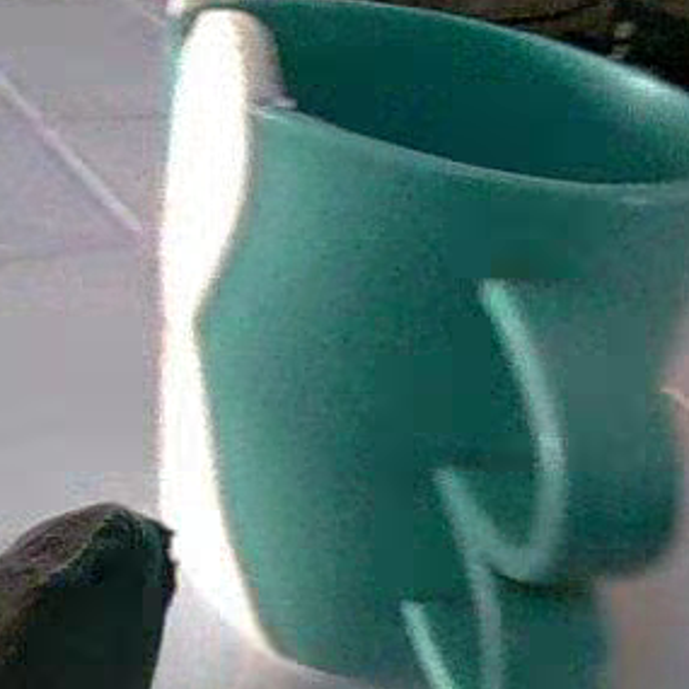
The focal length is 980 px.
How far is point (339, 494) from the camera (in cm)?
13.8
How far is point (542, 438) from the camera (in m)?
0.104
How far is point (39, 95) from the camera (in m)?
0.394
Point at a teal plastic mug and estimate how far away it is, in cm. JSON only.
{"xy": [438, 221], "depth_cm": 11.1}
